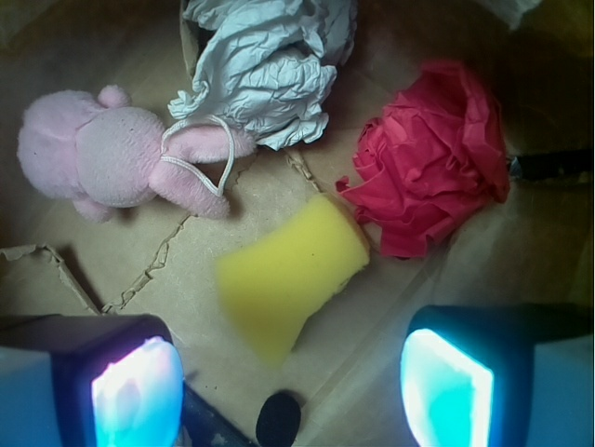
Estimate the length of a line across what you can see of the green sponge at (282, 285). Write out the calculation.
Real size ≈ 5.3 cm
Edges: (233, 324), (359, 226)
Size in pixels = √((359 - 233)² + (324 - 226)²) = 160 px
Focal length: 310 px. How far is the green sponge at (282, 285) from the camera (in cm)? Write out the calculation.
Distance from the camera = focal length × real size / size in pixels = 310 × 5.3 / 160 = 10.3 cm
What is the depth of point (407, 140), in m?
0.09
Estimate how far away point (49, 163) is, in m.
0.10
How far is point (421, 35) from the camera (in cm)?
11.2
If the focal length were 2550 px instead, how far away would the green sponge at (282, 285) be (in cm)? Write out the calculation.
Distance from the camera = focal length × real size / size in pixels = 2550 × 5.3 / 160 = 84.5 cm
